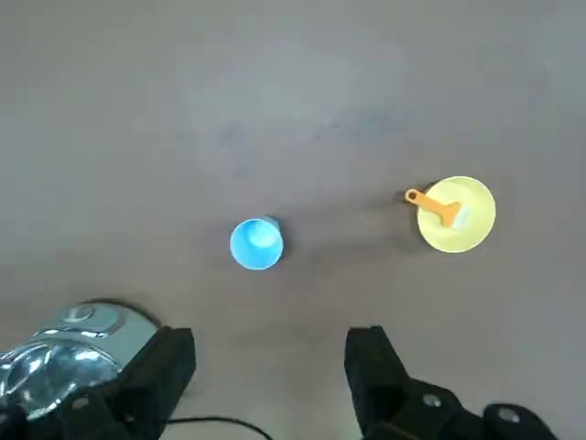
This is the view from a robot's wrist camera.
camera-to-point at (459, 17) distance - 52.3 centimetres
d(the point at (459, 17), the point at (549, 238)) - 38.5 centimetres
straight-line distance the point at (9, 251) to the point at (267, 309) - 45.9 centimetres
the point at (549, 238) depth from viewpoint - 58.9 centimetres
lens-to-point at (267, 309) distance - 62.3 centimetres
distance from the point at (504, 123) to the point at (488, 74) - 7.9 centimetres
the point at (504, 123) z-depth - 55.2 centimetres
